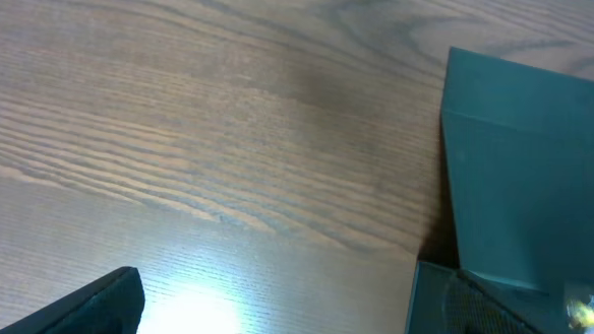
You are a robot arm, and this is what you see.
(1) From where this photo was taken, how far away is pixel (362, 72)?
a. 14 inches b. 26 inches c. 8 inches d. 48 inches
Solution: a. 14 inches
(2) Looking at this photo, what's the depth of pixel (573, 91)?
a. 15 inches b. 10 inches
Solution: a. 15 inches
(3) what's the real distance pixel (573, 91) to pixel (362, 72)
a. 10 inches b. 18 inches
Solution: a. 10 inches
(4) Find the depth of pixel (217, 72).
a. 30 inches b. 14 inches c. 64 inches
Solution: b. 14 inches
